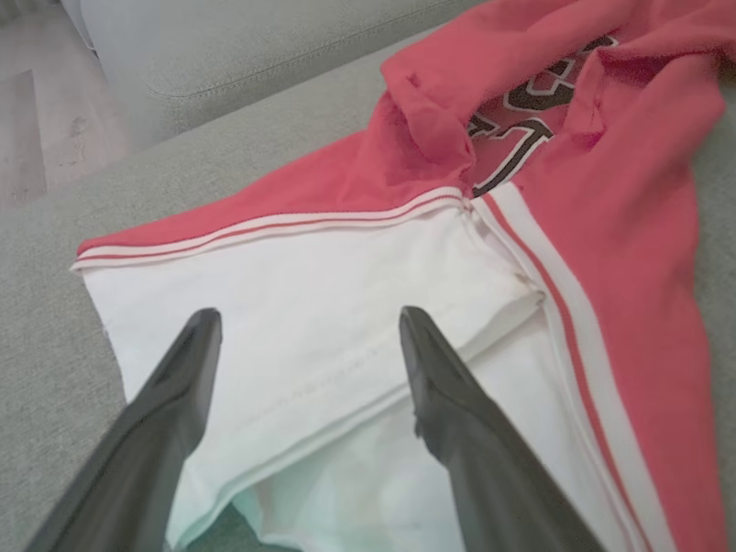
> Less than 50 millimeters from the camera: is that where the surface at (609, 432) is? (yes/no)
No.
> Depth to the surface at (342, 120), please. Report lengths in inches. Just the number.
10.8
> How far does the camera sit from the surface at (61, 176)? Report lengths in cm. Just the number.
102.7
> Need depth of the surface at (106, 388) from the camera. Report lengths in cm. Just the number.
15.2
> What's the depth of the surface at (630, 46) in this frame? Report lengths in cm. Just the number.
22.2
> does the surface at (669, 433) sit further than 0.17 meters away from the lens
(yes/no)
No.
